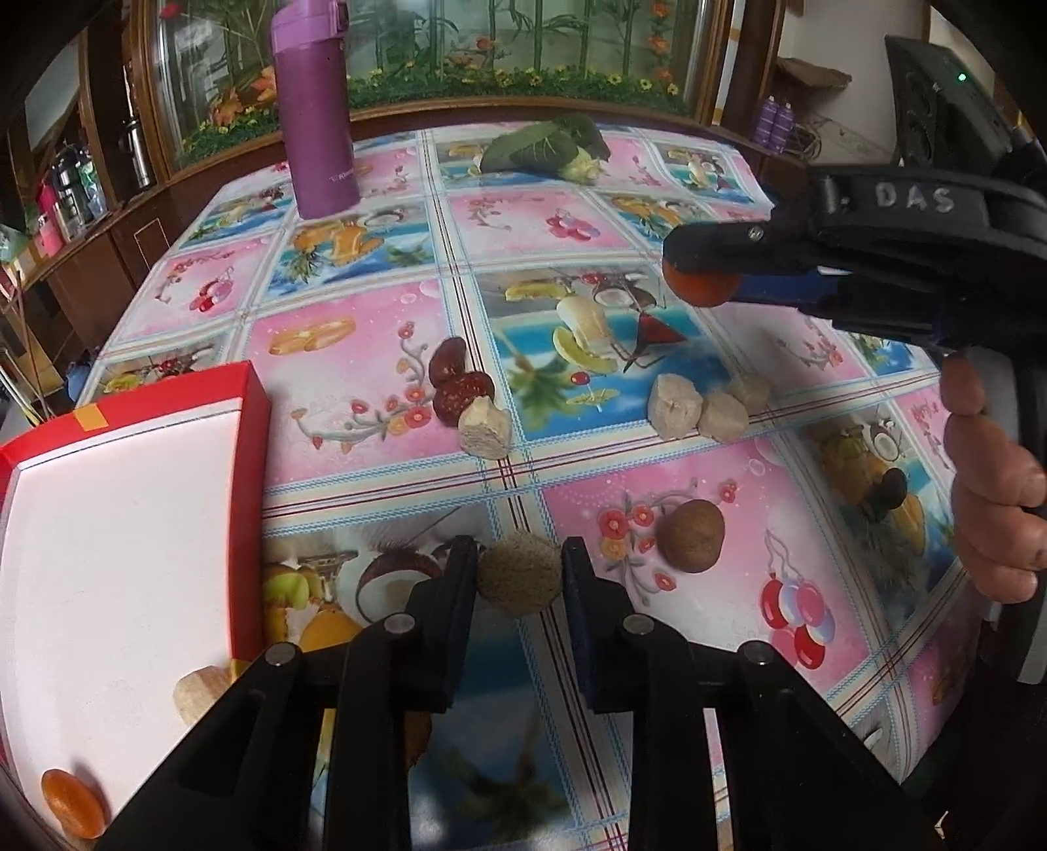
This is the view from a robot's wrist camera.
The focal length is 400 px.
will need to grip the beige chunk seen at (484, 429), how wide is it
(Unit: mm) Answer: Somewhere near 21 mm.
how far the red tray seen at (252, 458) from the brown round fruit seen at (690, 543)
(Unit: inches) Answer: I'd say 6.7 in.
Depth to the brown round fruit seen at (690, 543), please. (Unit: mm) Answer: 127 mm or so.
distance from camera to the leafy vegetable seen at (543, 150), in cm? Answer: The leafy vegetable seen at (543, 150) sits about 33.7 cm away.
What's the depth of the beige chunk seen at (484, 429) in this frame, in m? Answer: Looks like 0.152 m.
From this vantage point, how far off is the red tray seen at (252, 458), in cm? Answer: That's 13.9 cm.
